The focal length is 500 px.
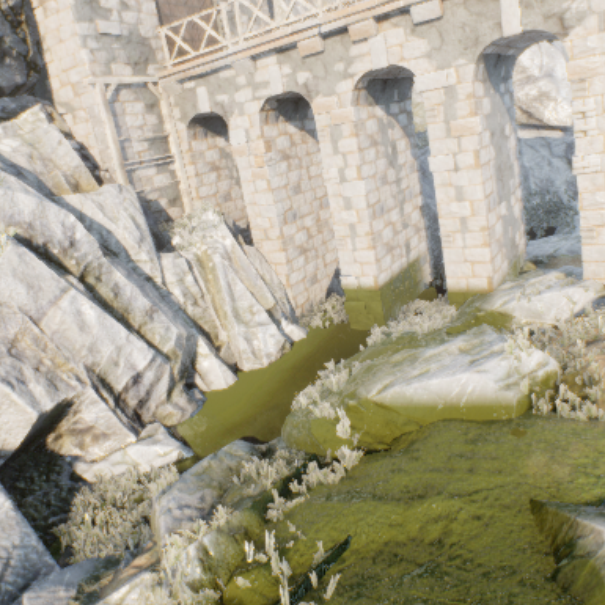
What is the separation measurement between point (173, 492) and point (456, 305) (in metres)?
7.85

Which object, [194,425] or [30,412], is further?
[194,425]

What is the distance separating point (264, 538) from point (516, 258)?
33.9 ft

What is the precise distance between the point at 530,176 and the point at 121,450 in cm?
1899

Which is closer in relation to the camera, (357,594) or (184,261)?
(357,594)

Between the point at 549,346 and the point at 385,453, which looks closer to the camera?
the point at 385,453

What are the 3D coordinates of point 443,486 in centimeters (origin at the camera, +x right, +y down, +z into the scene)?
(182, 232, 680)

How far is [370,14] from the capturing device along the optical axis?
1077 centimetres

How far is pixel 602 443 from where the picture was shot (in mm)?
6797

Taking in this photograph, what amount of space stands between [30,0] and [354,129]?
10.1m

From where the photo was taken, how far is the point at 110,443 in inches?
418

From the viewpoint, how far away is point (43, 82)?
14.6m

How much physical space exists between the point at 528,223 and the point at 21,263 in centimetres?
1768

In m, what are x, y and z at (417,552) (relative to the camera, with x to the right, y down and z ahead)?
(1.35, 2.88, 6.28)

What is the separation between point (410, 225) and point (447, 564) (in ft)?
36.0

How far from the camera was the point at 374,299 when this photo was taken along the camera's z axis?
13951 mm

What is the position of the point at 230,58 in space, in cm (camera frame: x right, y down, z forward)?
(-200, -678, 1323)

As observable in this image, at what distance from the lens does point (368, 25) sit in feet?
35.9

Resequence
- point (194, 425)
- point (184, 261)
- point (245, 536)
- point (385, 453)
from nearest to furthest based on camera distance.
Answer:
point (245, 536) → point (385, 453) → point (194, 425) → point (184, 261)

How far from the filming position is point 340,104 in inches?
484

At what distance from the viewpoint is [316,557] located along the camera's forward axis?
6563 mm

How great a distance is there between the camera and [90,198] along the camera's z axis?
41.4 feet

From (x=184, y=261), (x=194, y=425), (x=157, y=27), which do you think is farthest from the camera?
(x=157, y=27)
